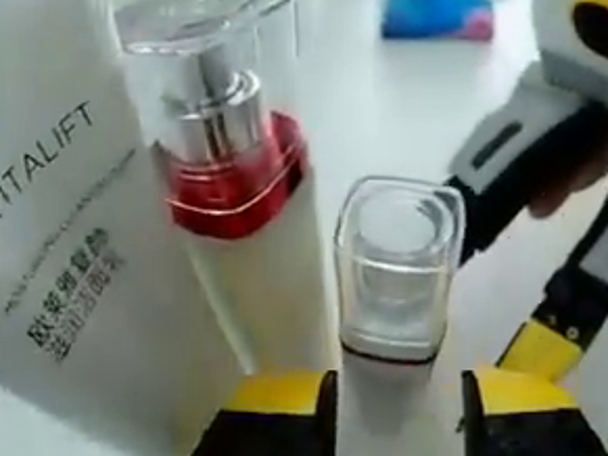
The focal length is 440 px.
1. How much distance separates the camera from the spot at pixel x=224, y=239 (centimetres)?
9.9 cm
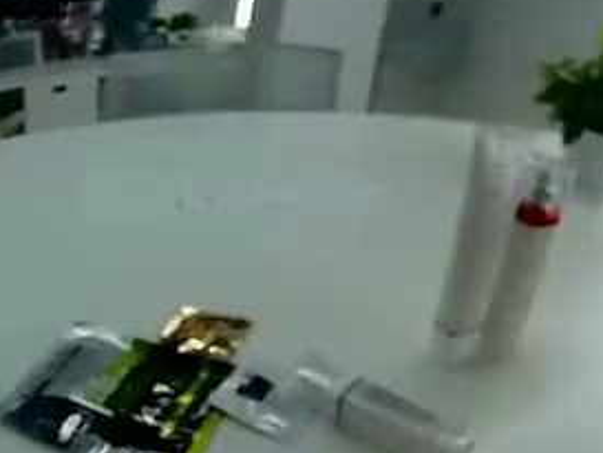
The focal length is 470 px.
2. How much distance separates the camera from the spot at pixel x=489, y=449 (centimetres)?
26.1 cm
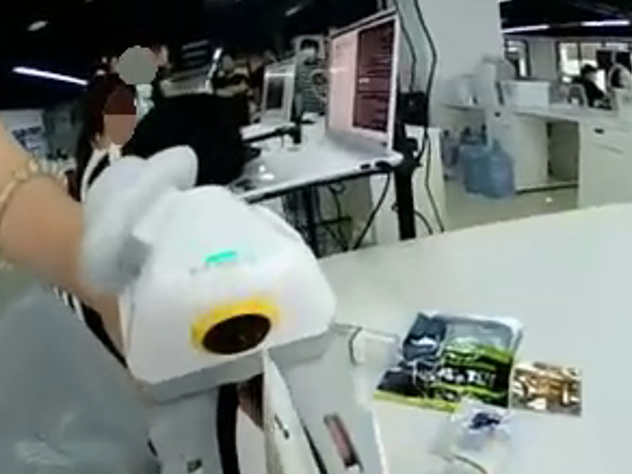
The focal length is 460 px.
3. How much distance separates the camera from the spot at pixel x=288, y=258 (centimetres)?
13.3 cm
